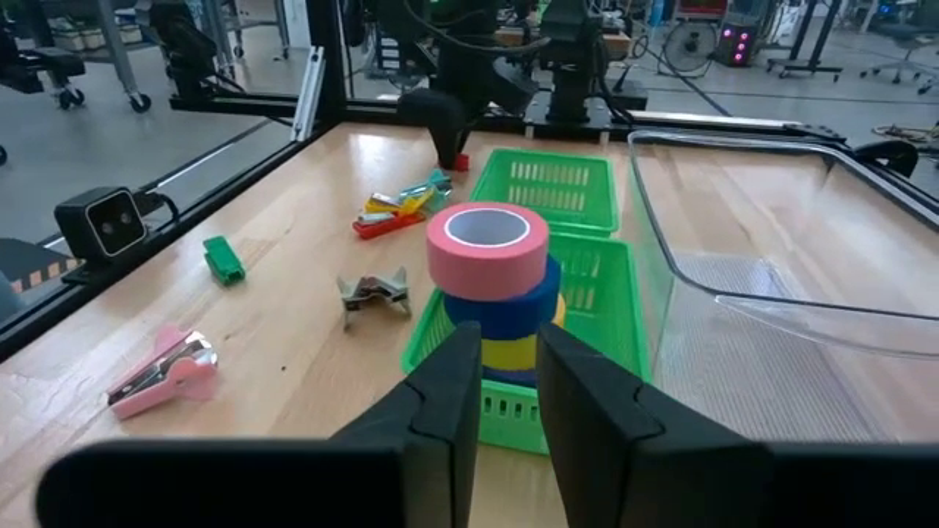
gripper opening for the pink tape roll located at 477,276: 6 cm
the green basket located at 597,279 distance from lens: 33 cm
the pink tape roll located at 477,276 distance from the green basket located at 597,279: 14 cm
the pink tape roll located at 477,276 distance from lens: 22 cm
